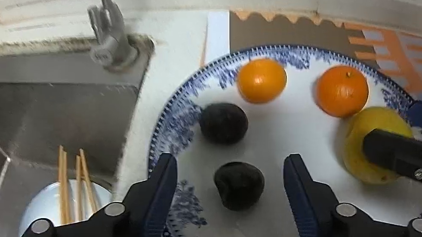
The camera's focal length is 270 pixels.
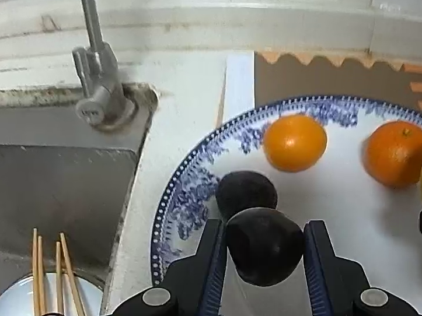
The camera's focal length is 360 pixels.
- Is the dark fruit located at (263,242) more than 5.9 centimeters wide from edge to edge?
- No
